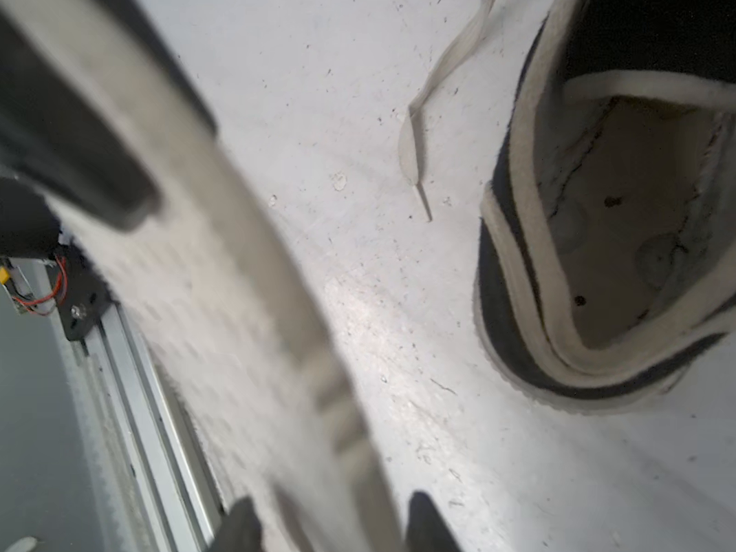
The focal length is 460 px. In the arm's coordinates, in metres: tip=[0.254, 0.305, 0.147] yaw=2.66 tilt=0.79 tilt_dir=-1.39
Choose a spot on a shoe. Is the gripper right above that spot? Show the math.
Shoe: pixel (696, 99)
Where the gripper would land: (484, 418)
Offset right in the picture ≈ 0.074 m
Offset up in the picture ≈ 0.095 m
Picture right, in the arm's axes = (cos(yaw), sin(yaw)) = (cos(2.66), sin(2.66)) = (-0.886, 0.463)
Picture up, in the arm's axes = (-sin(yaw), cos(yaw)) = (-0.463, -0.886)
Move = offset right × picture right + offset up × picture up = 0.074 × (-0.886, 0.463) + 0.095 × (-0.463, -0.886) = (-0.110, -0.050) m
Target = tip + move = (0.254, 0.305) + (-0.110, -0.050) = (0.144, 0.255) m
Length of the move = √((-0.110)² + (-0.050)²) = 0.121 m
Lined up (within 0.02 m)? 0.121 ≥ 0.02, so no
